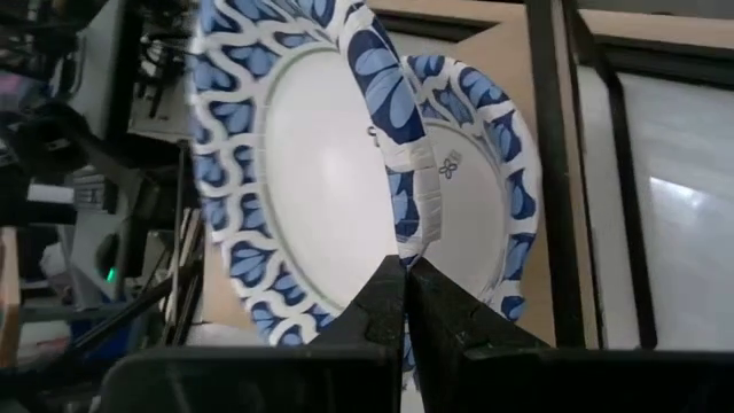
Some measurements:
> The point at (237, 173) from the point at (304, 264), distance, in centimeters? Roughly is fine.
About 6 centimeters apart.
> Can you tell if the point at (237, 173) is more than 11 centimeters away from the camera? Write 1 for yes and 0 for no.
1
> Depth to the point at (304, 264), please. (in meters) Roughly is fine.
About 0.19 meters from the camera.
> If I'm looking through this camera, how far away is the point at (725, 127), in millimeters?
The depth is 260 millimeters.
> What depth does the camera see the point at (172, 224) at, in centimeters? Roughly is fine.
About 71 centimeters.
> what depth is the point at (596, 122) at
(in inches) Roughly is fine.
Close to 12 inches.
